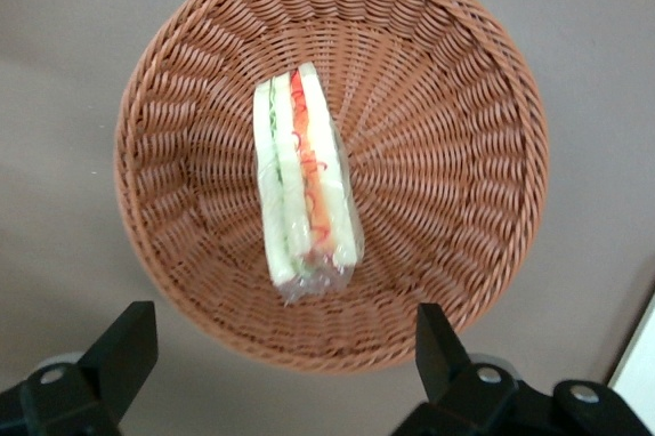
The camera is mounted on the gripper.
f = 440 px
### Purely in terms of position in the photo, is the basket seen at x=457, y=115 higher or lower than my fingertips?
higher

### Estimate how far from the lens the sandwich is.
253 mm

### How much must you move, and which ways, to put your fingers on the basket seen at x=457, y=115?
114 mm right; 62 mm up; 182 mm forward

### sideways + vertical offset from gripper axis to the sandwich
1 mm right; 27 mm up

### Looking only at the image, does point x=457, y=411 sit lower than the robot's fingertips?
yes

